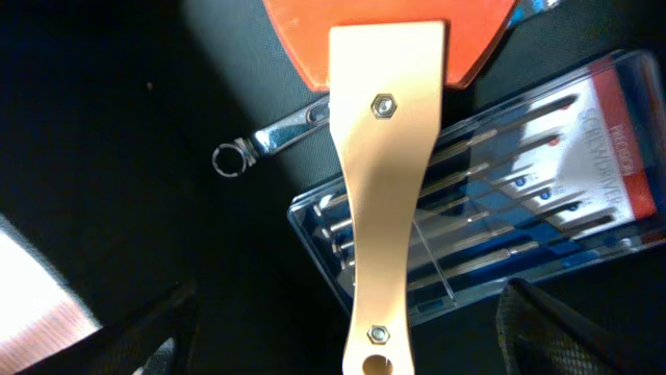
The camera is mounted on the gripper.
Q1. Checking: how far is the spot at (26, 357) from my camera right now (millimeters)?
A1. 226 mm

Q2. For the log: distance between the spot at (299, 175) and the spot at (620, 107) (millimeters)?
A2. 119 mm

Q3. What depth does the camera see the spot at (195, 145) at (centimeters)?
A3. 14.5 cm

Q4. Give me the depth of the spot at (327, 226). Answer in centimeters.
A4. 14.5 cm

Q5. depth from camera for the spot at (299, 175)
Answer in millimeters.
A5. 143 mm

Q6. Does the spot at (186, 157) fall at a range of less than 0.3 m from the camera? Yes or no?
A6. Yes

